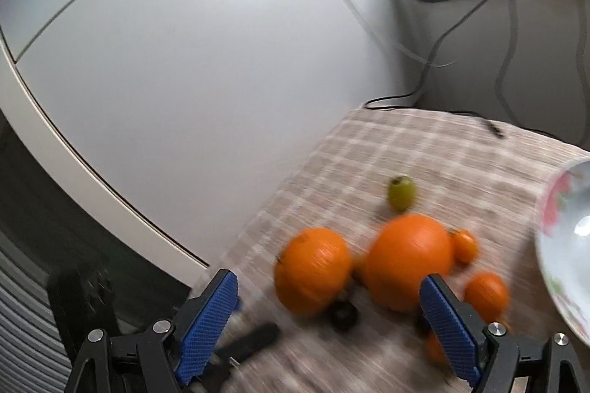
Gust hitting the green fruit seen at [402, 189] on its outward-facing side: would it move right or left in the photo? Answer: left
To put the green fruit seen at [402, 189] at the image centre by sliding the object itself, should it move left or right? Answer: left
